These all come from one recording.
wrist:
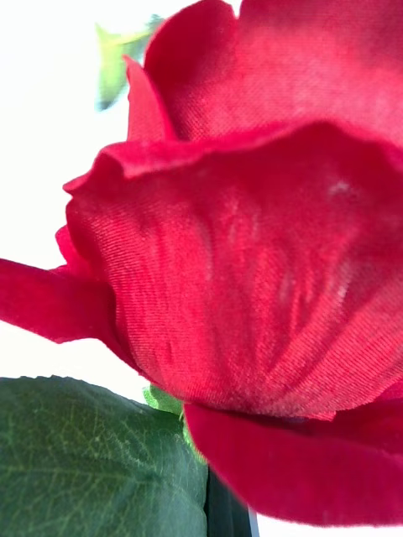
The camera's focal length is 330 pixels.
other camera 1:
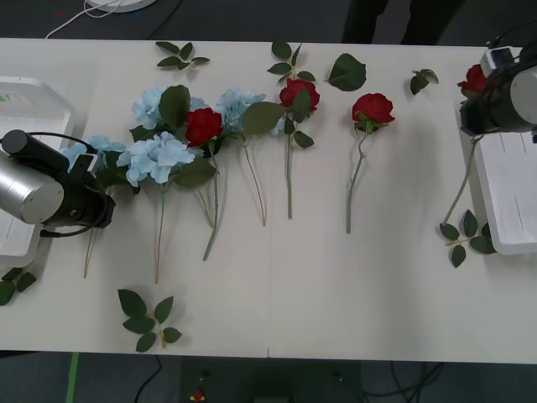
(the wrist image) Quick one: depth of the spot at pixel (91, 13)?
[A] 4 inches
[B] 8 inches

[B] 8 inches

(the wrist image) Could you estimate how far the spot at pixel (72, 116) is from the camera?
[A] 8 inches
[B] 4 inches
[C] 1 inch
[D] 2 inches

[A] 8 inches

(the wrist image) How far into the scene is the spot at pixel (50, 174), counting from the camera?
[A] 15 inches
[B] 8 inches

[B] 8 inches

